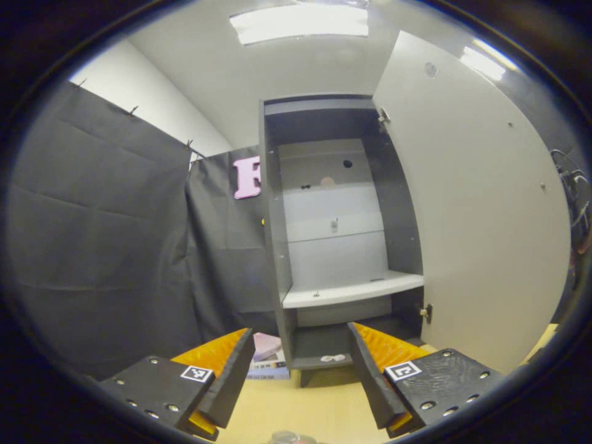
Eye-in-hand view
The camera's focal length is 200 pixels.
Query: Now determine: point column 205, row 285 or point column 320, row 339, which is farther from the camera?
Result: point column 205, row 285
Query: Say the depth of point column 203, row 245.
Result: approx. 107.9 cm
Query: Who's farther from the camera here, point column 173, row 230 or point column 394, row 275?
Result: point column 173, row 230
